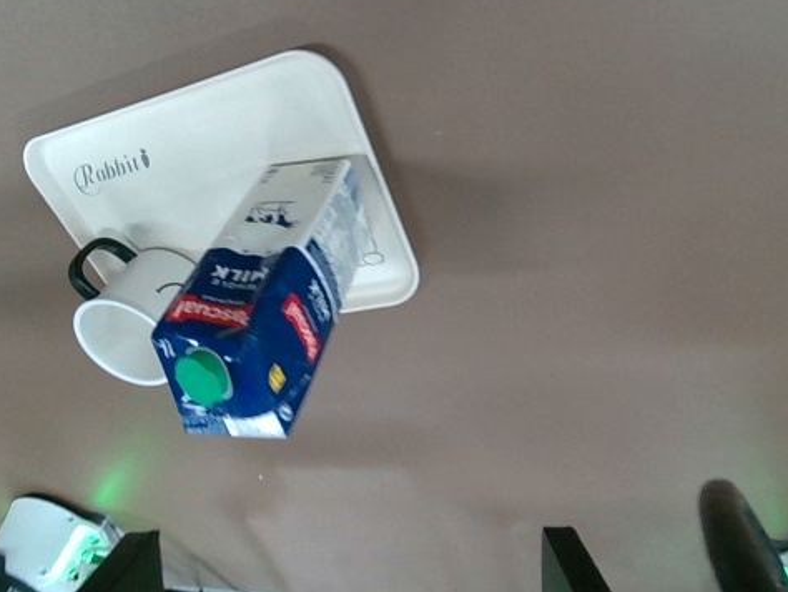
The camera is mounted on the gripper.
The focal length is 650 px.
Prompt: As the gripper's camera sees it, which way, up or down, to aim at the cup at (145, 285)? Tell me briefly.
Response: Go up.

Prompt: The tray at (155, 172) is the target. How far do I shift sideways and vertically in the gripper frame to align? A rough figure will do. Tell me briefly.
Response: It's 184 mm left and 125 mm up.

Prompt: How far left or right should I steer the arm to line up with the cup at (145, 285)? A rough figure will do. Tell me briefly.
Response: Best guess: 193 mm left.

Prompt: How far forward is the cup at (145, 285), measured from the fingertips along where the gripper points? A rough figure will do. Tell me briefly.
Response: About 379 mm.

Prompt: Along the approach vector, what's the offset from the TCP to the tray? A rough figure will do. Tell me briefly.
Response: About 388 mm.

